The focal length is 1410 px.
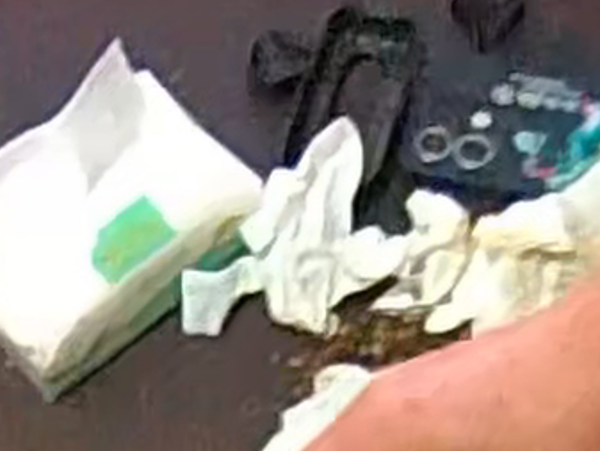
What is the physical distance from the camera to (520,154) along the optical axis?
28.78 inches

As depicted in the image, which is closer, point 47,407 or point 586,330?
point 586,330

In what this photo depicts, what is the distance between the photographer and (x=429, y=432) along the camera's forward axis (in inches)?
18.69

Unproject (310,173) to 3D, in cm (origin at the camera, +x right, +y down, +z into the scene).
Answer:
(0.5, -2.5, 68.2)

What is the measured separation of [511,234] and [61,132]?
0.22 metres

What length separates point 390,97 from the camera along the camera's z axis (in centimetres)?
76.0

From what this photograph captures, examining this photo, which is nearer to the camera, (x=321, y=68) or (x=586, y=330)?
(x=586, y=330)

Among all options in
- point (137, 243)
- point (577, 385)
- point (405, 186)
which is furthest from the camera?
point (405, 186)

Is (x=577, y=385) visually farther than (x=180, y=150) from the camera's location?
No

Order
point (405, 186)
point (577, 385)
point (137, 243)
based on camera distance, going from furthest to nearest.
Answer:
point (405, 186) → point (137, 243) → point (577, 385)

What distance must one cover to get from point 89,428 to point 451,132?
0.780 feet

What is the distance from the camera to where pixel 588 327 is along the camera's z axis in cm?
47.3

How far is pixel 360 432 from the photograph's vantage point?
48.0 centimetres

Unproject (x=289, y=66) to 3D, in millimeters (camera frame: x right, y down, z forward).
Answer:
(-6, -84, 754)

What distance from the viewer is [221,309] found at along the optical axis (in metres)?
0.69

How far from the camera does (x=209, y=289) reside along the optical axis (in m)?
0.68

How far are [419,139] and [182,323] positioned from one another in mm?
156

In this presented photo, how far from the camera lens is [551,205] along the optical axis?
0.69 m

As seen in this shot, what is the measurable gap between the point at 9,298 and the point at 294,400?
5.56 inches

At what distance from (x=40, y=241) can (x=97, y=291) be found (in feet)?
0.11

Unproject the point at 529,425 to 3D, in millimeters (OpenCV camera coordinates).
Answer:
(77, 67, 468)

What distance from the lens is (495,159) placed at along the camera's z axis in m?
0.73

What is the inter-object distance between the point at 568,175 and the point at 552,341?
26.1 cm
